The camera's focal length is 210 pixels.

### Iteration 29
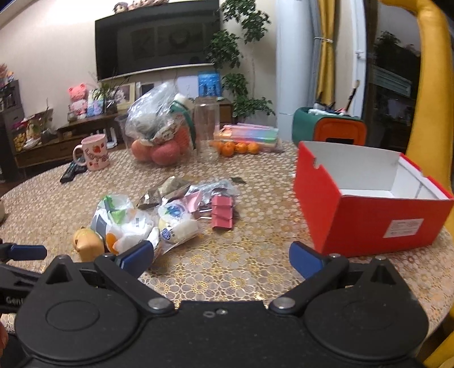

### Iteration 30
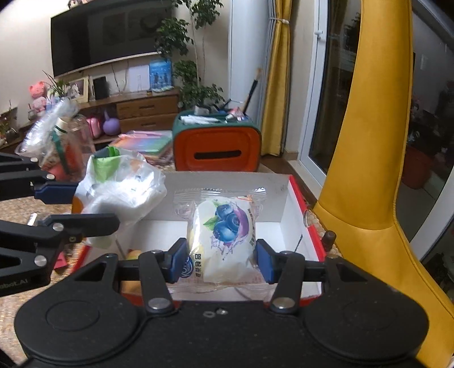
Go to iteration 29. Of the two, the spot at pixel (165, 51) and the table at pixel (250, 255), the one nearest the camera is the table at pixel (250, 255).
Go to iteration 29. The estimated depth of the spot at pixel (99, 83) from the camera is 1.623m.
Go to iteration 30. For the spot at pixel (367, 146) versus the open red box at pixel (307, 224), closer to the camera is the open red box at pixel (307, 224).
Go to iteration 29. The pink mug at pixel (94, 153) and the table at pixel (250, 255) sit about 0.533m from each other.
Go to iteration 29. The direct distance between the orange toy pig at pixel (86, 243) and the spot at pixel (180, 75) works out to 1.914m.
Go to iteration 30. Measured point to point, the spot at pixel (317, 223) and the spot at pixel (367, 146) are 0.182m apart.
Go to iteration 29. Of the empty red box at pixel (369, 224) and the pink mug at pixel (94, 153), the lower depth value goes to the empty red box.
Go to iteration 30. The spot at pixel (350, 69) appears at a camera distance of 1.184m.
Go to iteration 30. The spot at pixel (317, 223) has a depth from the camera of 0.395m.
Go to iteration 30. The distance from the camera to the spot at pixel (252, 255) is 0.124m.
